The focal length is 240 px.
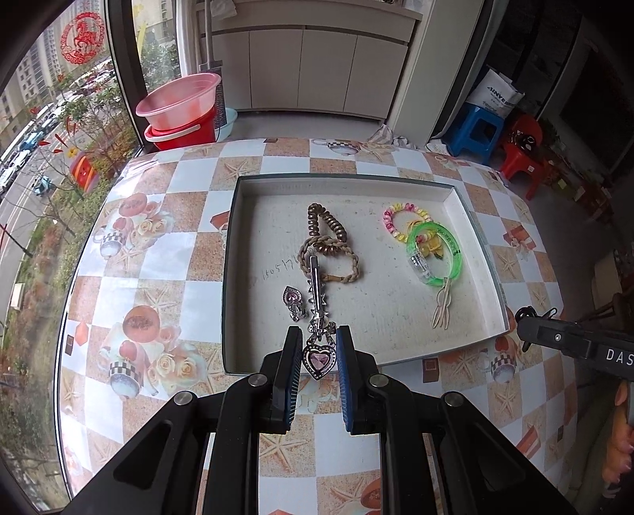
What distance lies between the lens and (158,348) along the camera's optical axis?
197 mm

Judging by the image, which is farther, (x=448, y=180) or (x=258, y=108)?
(x=258, y=108)

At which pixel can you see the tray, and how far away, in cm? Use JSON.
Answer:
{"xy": [232, 277], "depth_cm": 22.3}

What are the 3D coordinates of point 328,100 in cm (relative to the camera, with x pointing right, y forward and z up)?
(5.6, 124.4, 104.9)

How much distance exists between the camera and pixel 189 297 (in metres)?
0.226

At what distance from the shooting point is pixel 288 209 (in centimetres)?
28.2

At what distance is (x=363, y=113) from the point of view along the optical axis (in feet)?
4.333

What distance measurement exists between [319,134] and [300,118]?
222 millimetres

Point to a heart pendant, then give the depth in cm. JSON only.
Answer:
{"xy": [319, 359], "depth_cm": 12.7}

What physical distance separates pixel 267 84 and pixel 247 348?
1506mm

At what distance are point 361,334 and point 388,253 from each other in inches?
3.87

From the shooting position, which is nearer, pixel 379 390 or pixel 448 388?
pixel 379 390

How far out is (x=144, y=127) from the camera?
79.8 cm

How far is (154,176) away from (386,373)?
40.1 centimetres

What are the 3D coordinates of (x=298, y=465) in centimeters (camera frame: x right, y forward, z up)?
(-1.9, 16.7, -17.3)

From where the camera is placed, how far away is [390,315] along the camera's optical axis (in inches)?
9.30

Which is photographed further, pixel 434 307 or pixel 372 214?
pixel 372 214

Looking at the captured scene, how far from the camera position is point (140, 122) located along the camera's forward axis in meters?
0.765

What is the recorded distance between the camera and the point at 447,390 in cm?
20.8
